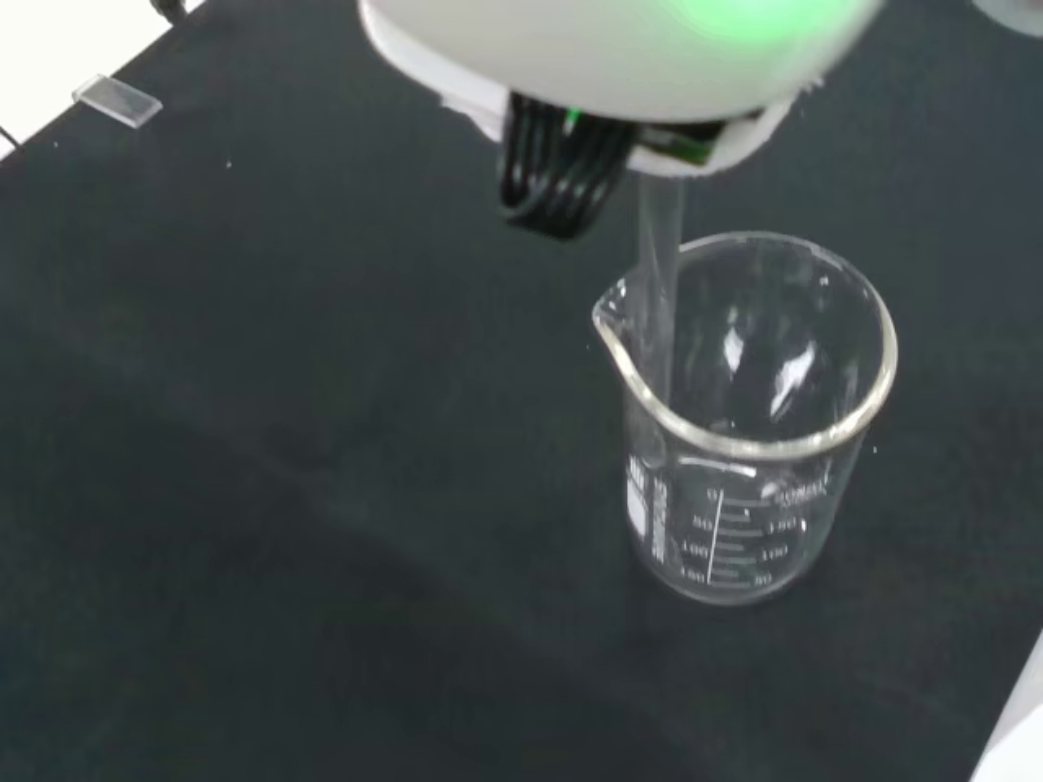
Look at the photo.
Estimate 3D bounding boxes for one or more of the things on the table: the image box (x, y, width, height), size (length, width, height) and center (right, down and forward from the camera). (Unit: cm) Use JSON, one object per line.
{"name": "clear glass beaker", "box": [593, 233, 305, 371], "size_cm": [6.7, 6.5, 9.8], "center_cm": [6.0, 1.5, 28.5]}

